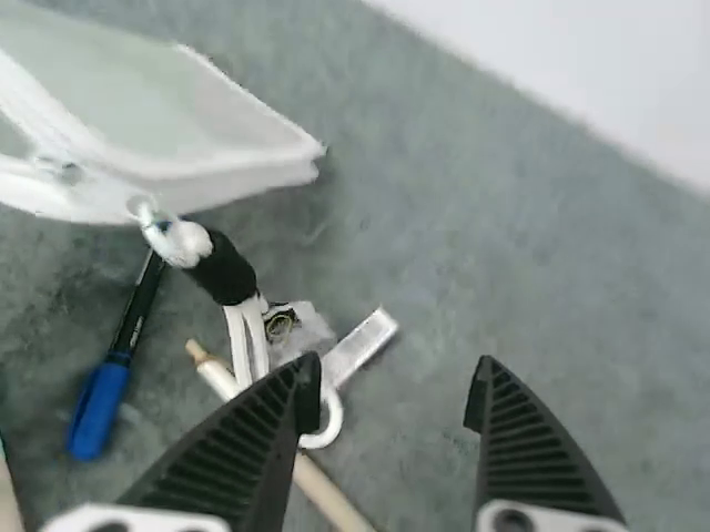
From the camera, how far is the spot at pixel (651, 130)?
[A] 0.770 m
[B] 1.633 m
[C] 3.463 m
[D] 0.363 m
D
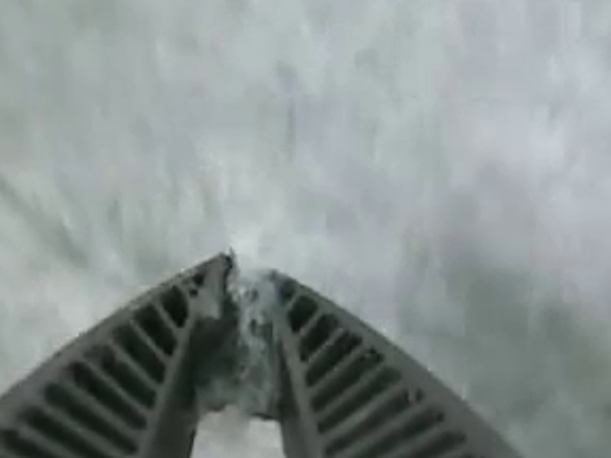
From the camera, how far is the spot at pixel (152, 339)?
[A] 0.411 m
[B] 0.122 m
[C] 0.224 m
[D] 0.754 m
B
